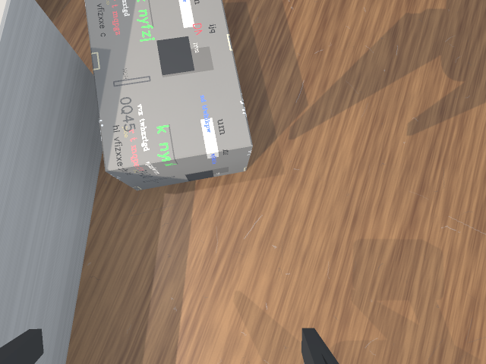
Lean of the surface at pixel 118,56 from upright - 90°
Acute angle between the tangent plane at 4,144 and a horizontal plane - 90°
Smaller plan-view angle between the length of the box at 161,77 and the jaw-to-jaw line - 79°
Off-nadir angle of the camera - 12°
